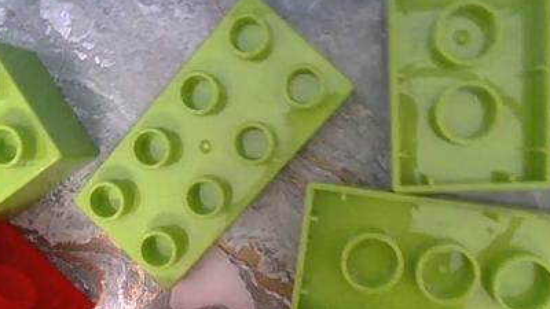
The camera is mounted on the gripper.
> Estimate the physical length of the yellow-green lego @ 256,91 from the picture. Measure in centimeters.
6.3 cm
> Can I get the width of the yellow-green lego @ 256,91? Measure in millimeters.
31 mm
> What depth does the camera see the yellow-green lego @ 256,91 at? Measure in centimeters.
11.7 cm
